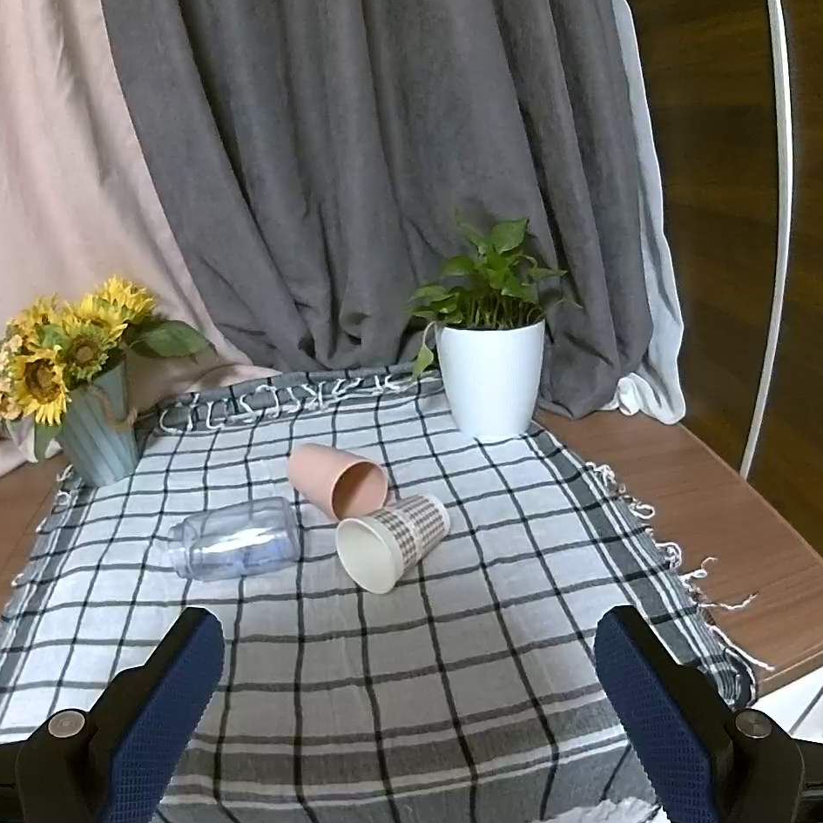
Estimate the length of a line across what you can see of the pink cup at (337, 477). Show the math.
Physical size: about 6.6 cm
Edges: (325, 512), (347, 452)
Apparent size = sqrt((347 - 325)^2 + (512 - 452)^2) = 64 px
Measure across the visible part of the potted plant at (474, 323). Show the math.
Physical size: about 16.4 cm
Edges: (413, 310), (544, 339)
Apparent size = sqrt((544 - 413)^2 + (339 - 310)^2) = 134 px
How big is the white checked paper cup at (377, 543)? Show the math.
Physical size: about 10.4 cm
Edges: (348, 573), (427, 495)
Apparent size = sqrt((427 - 348)^2 + (573 - 495)^2) = 111 px
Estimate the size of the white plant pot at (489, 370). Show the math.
Physical size: about 12.2 cm
Edges: (444, 385), (539, 380)
Apparent size = sqrt((539 - 444)^2 + (385 - 380)^2) = 95 px
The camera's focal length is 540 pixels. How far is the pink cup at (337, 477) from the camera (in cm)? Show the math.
Distance from the camera = focal length * physical size / apparent size = 540 * 6.6 / 64 = 55.7 cm
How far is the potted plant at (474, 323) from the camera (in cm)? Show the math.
Distance from the camera = focal length * physical size / apparent size = 540 * 16.4 / 134 = 66.1 cm
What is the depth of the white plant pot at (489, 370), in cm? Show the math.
Distance from the camera = focal length * physical size / apparent size = 540 * 12.2 / 95 = 69.3 cm
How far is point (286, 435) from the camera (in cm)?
75.4
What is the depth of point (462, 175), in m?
0.637
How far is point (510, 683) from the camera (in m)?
0.382
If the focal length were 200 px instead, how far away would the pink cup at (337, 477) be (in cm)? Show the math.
Distance from the camera = focal length * physical size / apparent size = 200 * 6.6 / 64 = 20.6 cm
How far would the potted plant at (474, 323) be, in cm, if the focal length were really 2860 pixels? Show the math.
Distance from the camera = focal length * physical size / apparent size = 2860 * 16.4 / 134 = 350.0 cm
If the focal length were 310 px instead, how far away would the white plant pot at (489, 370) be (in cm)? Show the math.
Distance from the camera = focal length * physical size / apparent size = 310 * 12.2 / 95 = 39.8 cm
